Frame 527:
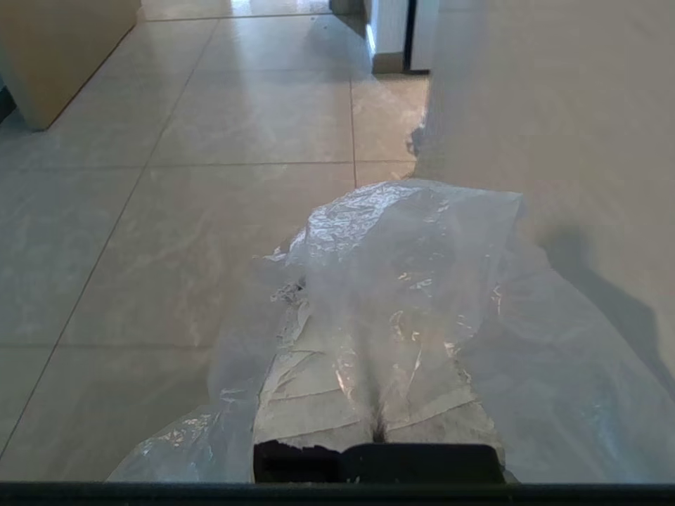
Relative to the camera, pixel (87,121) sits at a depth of 4.9 feet.
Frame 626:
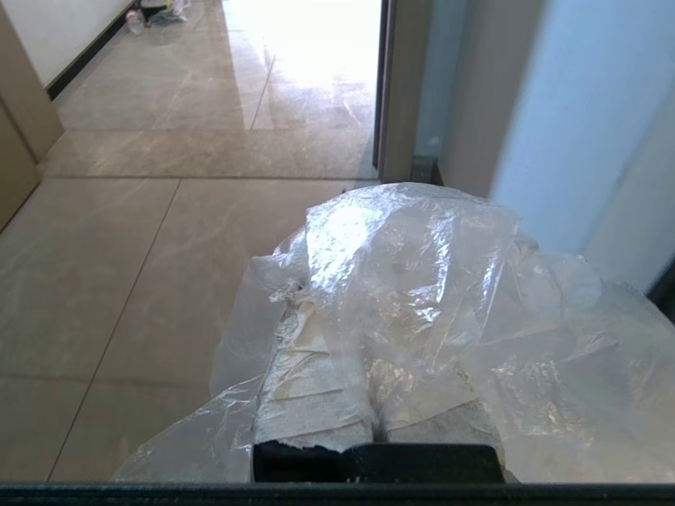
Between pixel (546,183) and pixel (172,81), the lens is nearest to pixel (546,183).
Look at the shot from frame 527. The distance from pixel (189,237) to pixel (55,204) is 1.4 feet.
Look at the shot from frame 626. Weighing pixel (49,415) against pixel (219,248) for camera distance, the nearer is pixel (49,415).
